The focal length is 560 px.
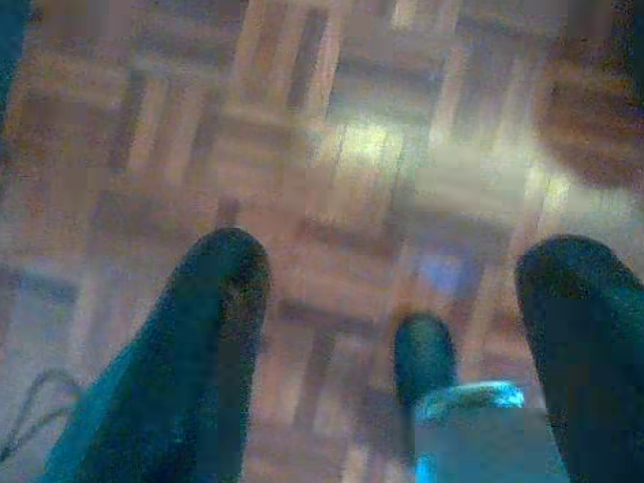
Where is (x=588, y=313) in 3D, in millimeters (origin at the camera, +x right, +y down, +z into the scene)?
(38, 10, 77)

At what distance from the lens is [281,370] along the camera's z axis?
25.98 inches

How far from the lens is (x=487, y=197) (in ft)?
2.07

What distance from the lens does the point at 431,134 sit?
0.64 metres

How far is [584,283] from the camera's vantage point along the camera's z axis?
0.08 metres

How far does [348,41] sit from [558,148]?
0.28 m

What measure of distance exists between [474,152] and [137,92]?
1.341 ft

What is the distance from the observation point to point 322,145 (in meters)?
0.65

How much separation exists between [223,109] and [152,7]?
6.00 inches

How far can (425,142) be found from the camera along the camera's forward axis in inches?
25.22

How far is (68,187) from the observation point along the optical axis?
0.68 m

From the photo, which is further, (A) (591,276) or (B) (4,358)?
(B) (4,358)

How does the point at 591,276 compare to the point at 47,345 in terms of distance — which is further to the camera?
the point at 47,345

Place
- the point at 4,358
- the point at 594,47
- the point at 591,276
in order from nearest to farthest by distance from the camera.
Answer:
the point at 591,276
the point at 594,47
the point at 4,358

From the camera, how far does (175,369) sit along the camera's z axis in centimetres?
6.4

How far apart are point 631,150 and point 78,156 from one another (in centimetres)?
65.2

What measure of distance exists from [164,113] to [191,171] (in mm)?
77

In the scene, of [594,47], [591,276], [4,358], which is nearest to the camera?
[591,276]

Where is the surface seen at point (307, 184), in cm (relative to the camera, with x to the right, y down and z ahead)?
(-1.7, -6.6, 65.4)

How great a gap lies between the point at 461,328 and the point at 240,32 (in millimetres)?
438

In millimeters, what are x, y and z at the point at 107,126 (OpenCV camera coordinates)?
(-259, -138, 678)

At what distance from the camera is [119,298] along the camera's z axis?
2.224 ft

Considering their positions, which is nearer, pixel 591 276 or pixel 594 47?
pixel 591 276
